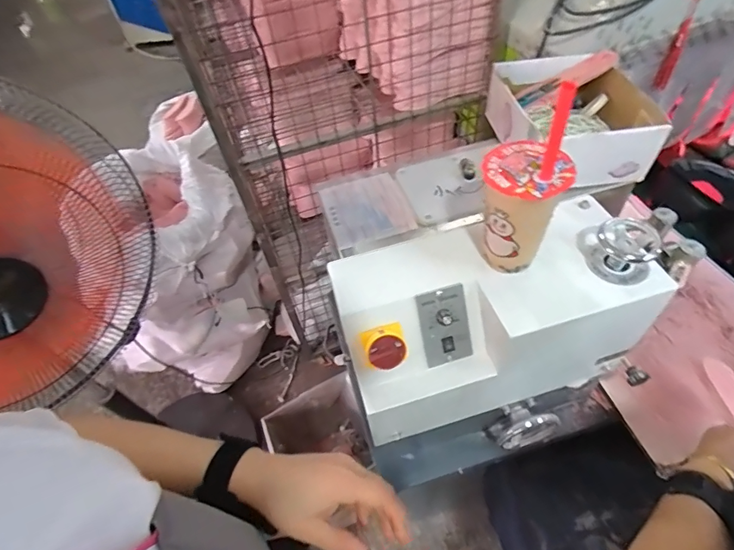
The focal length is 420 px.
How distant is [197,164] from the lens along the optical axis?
127.6 centimetres

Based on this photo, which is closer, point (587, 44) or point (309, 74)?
point (587, 44)

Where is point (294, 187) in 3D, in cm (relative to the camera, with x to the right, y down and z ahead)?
(-16.4, -20.1, 97.1)

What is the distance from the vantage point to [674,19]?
72.3 centimetres

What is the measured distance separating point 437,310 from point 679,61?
2.404 ft

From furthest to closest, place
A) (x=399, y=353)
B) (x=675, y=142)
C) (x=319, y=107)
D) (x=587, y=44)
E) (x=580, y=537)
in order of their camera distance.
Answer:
(x=675, y=142)
(x=319, y=107)
(x=587, y=44)
(x=580, y=537)
(x=399, y=353)

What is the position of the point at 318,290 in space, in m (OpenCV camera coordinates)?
(-0.147, 0.048, 1.304)

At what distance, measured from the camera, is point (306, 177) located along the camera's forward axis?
954 millimetres

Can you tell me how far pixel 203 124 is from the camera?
2.003 metres

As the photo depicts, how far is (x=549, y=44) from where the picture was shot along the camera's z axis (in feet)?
2.411

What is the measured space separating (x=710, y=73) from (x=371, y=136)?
69.7cm

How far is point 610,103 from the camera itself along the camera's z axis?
0.661m

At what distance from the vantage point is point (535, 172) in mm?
423

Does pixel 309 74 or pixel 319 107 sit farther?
pixel 309 74

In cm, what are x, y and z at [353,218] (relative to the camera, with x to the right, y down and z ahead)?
(-2.0, -8.2, 62.1)

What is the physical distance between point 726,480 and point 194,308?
1.198 meters

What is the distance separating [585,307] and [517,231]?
121 mm

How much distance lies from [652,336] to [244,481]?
736 mm

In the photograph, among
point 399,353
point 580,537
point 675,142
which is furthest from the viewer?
point 675,142

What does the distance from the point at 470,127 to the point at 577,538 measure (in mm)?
825

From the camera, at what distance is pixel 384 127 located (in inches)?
35.61

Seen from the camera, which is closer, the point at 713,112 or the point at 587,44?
the point at 587,44

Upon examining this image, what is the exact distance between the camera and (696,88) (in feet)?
2.875
